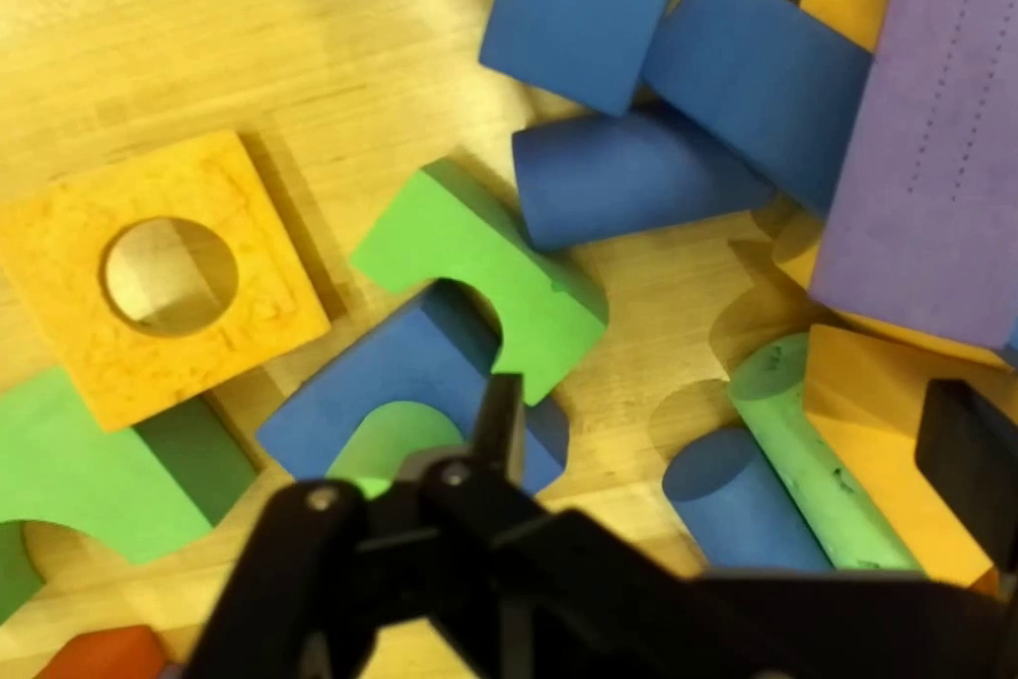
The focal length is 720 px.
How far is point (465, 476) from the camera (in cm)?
11.2
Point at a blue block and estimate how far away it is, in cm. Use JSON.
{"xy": [576, 16], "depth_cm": 16.4}
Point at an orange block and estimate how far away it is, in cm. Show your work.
Pixel: (138, 371)
Edges: (104, 169), (208, 387)
Apparent size = √((208 - 104)² + (387 - 169)²) = 242 px
Actual size ≈ 7.5 cm
Depth = focal length × actual size / apparent size = 720 × 7.5 / 242 = 22.3 cm
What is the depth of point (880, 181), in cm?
14.0
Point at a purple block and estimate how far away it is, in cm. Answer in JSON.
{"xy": [992, 31], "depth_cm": 13.3}
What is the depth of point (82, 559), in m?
0.306
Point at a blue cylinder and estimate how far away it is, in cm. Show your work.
Pixel: (721, 483)
Edges: (699, 545), (785, 491)
Apparent size = √((785 - 699)² + (545 - 491)²) = 102 px
Actual size ≈ 3.6 cm
Depth = focal length × actual size / apparent size = 720 × 3.6 / 102 = 25.4 cm
